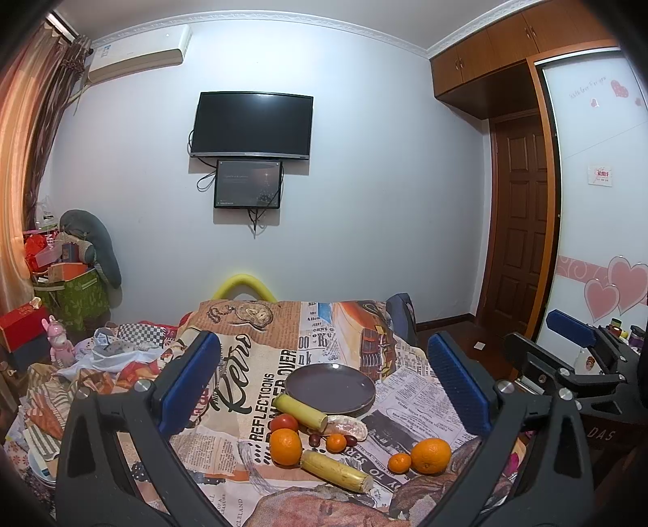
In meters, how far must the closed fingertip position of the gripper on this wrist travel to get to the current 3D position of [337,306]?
0.771

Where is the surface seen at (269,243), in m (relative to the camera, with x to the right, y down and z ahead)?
(-0.349, -0.109, 1.536)

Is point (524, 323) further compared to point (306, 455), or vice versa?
point (524, 323)

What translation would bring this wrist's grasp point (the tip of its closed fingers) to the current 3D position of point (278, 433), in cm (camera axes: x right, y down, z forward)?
(-7.0, 22.9, 18.1)

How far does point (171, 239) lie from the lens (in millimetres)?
1347

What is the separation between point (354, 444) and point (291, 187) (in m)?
1.426

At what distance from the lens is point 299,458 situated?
0.945 feet

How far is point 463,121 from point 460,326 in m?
1.951

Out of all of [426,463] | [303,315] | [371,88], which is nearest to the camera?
[426,463]

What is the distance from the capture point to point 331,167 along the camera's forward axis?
1552 millimetres

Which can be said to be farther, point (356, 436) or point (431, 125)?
point (431, 125)

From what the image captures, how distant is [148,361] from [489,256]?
2532 millimetres

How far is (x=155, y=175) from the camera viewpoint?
1.238m

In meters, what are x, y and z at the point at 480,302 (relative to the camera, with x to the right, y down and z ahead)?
(1.524, 0.403, 2.081)

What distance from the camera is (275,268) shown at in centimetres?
157.8

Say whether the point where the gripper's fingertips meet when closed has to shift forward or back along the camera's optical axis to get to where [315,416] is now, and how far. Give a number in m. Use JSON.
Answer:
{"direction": "forward", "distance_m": 0.237}

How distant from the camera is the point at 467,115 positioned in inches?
70.11

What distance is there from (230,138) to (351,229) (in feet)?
3.230

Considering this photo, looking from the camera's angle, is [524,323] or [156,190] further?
[524,323]

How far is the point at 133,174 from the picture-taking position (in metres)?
1.184

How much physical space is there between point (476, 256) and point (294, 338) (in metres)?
2.090

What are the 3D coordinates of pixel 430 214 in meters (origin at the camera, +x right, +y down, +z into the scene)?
(0.839, -0.370, 1.835)

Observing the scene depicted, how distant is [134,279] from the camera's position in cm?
130.1

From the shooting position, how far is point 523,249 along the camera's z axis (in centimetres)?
159.5

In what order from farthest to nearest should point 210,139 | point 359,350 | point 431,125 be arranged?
point 431,125
point 210,139
point 359,350

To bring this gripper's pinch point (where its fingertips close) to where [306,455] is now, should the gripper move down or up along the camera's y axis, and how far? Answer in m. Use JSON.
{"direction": "down", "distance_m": 0.255}

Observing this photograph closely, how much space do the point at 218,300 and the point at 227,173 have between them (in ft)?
2.695
